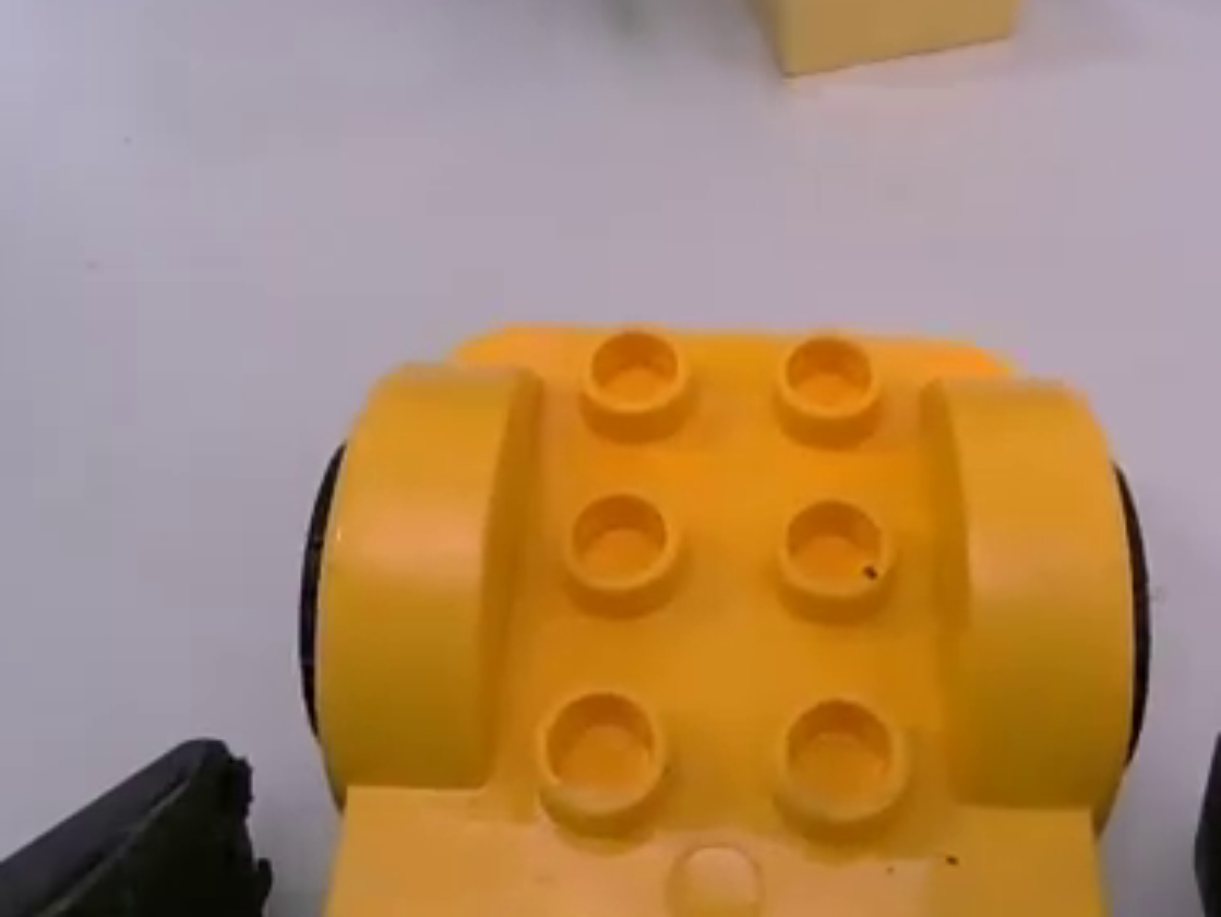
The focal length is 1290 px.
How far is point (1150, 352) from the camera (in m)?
0.14
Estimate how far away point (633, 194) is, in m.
0.15
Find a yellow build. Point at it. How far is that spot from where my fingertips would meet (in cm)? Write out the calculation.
Where the fingertips would meet: at (727, 807), depth ≈ 9.5 cm
Yellow build: at (725, 650), depth ≈ 8.9 cm
Ahead = object depth − fingertip depth = 8.9 − 9.5 = -0.6 cm
Right of the fingertips ≈ 0.0 cm
Down from the fingertips ≈ -1.3 cm
Distance = √(ahead² + right² + down²) = √((-0.6)² + 0.0² + (-1.3)²) = 1.4 cm
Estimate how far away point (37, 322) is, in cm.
14.2
